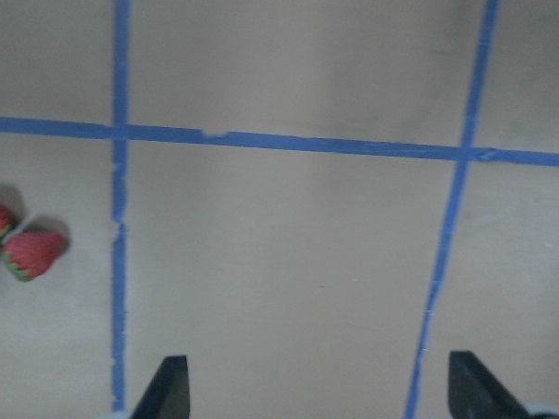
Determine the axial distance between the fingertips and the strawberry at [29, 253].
11.2 centimetres from the fingertips.
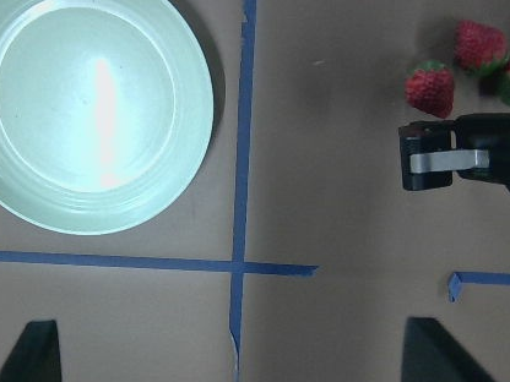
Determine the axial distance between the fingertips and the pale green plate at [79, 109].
28.6 centimetres from the fingertips.
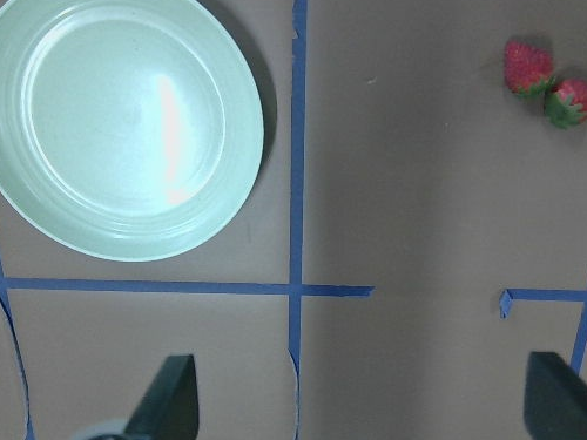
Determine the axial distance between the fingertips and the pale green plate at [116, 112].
24.6 centimetres from the fingertips.
